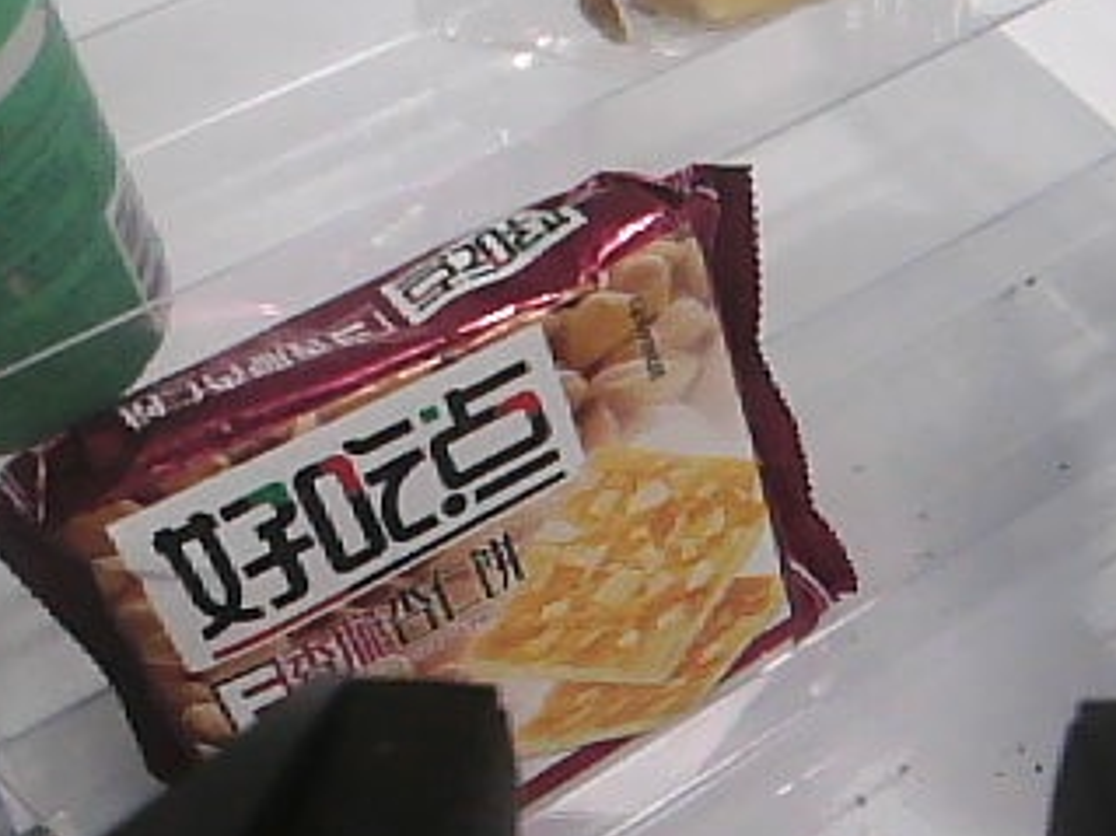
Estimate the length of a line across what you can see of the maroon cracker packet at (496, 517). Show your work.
Real span: about 13.8 cm
Edges: (118, 697), (776, 385)
Span in pixels = sqrt((776 - 118)^2 + (697 - 385)^2) = 728 px
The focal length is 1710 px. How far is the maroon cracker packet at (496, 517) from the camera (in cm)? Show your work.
Depth = focal length * real span / span in pixels = 1710 * 13.8 / 728 = 32.4 cm
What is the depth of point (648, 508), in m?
0.347
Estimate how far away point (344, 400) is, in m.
0.295
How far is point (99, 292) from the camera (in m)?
0.308
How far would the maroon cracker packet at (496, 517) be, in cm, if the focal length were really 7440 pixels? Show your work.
Depth = focal length * real span / span in pixels = 7440 * 13.8 / 728 = 141.0 cm
